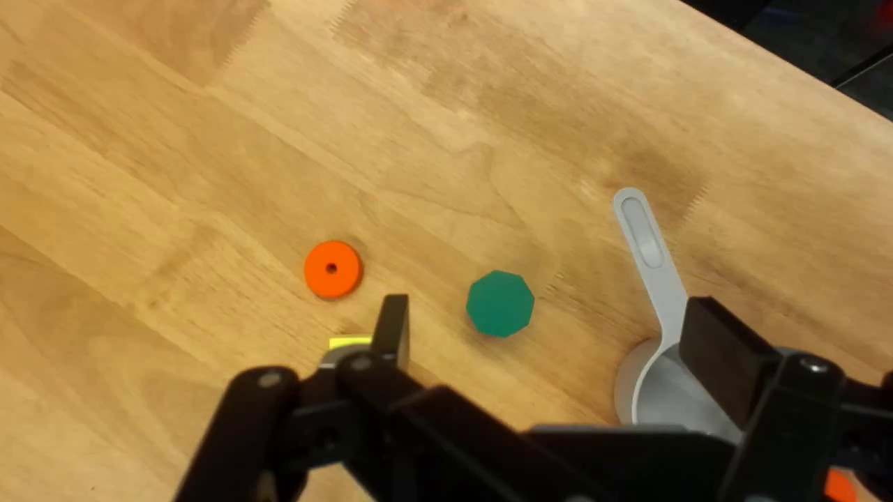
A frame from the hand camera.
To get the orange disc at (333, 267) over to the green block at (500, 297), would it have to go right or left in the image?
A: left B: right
B

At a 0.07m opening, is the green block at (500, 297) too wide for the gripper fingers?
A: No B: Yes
A

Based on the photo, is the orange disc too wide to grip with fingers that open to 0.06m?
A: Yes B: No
B

